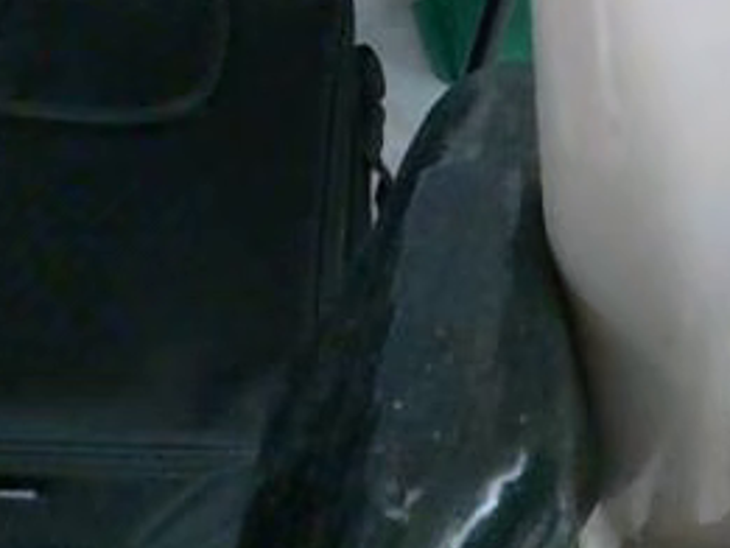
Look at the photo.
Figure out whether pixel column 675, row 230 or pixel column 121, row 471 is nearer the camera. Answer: Pixel column 675, row 230.
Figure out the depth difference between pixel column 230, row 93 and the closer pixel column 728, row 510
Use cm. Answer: 75.0 cm.
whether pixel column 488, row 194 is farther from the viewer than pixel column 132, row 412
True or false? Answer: False.
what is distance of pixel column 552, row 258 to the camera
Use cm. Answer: 6.4 cm.
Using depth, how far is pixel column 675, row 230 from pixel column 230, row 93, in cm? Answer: 78.4 cm.
